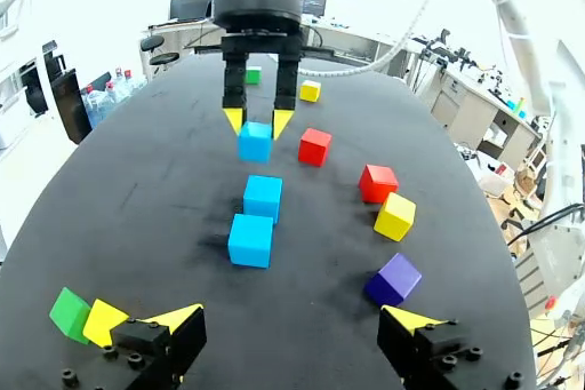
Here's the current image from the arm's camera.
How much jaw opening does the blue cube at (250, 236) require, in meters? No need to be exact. 0.03 m.
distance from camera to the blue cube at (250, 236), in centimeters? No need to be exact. 18 cm.
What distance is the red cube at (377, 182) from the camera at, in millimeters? 231 mm.
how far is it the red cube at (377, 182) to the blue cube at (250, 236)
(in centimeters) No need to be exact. 14 cm.
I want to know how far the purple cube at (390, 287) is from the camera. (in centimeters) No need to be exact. 16 cm.
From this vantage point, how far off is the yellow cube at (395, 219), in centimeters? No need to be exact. 21 cm.
